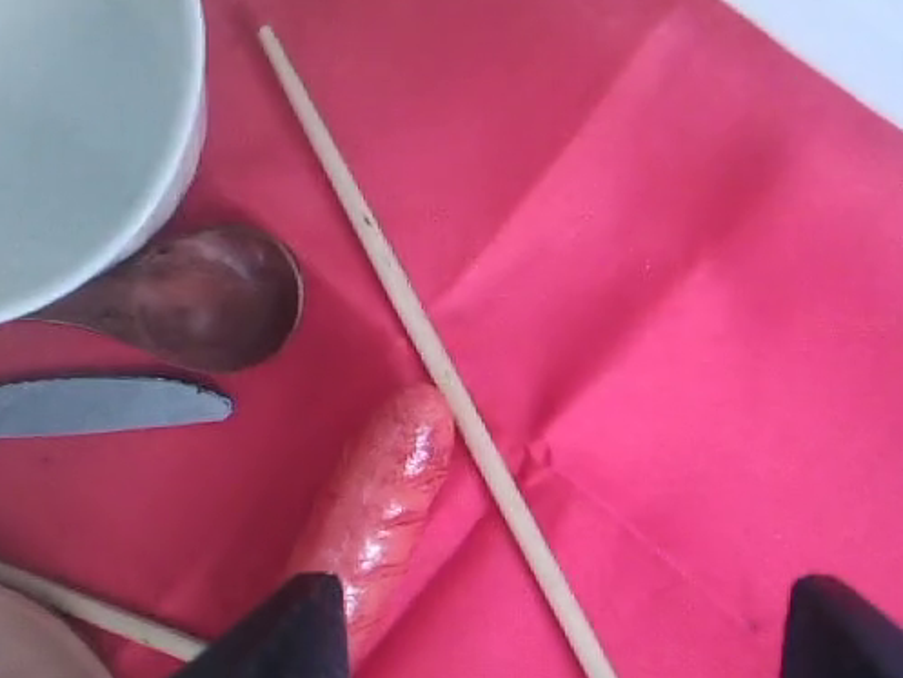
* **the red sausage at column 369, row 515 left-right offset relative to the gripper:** left by 49mm
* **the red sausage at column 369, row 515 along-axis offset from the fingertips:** 101mm
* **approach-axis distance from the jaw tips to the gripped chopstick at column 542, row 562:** 111mm
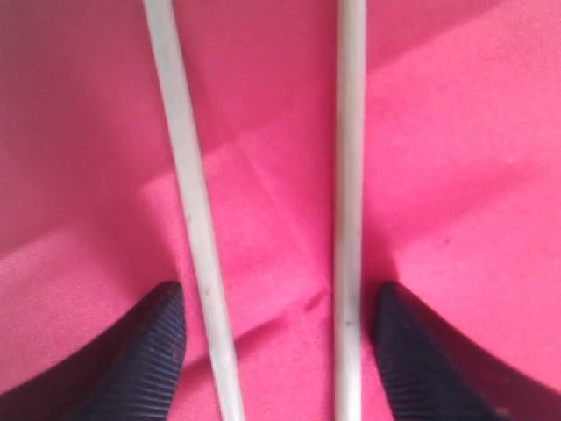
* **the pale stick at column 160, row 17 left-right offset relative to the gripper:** left by 31mm
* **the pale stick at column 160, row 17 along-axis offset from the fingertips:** 18mm
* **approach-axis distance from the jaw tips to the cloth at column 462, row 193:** 6mm
